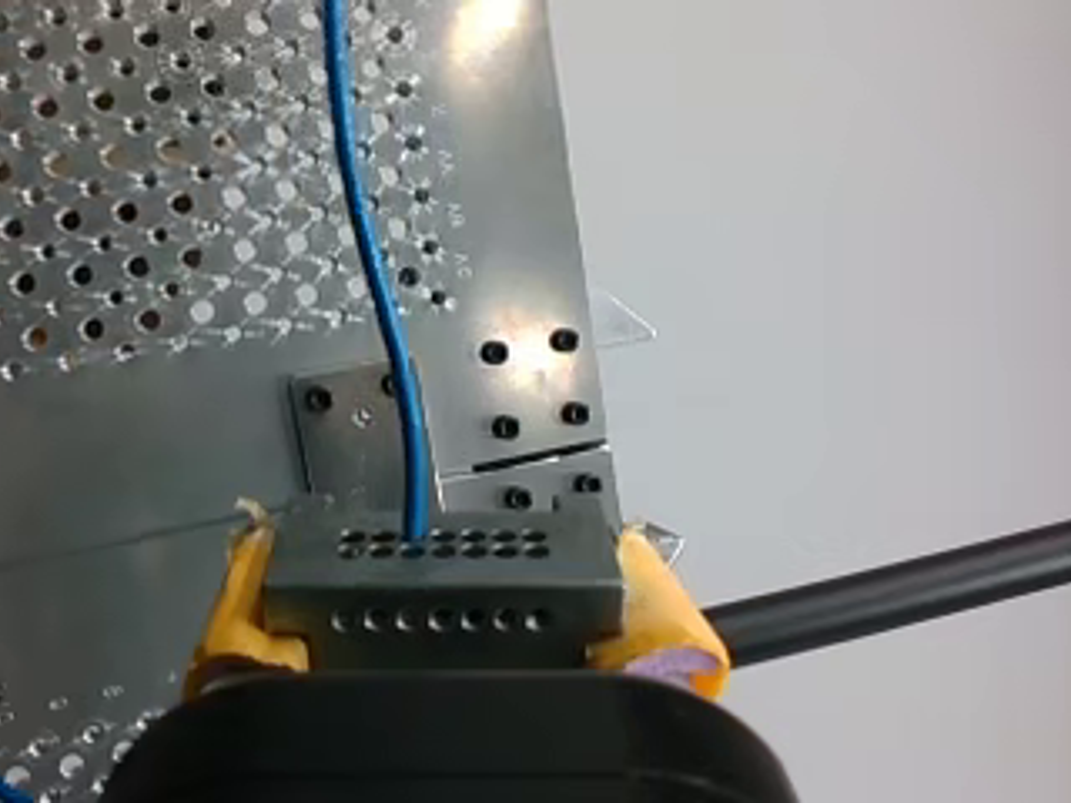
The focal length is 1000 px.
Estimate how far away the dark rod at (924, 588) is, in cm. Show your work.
Physical size ≈ 2.8 cm
Edge pixels: (918, 560), (932, 618)
Size in the image = √((932 − 918)² + (618 − 560)²) = 60 px
Depth = focal length × physical size / size in the image = 1000 × 2.8 / 60 = 46.7 cm
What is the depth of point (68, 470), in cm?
37.3
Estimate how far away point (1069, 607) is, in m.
0.50
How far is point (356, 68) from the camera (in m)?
0.38
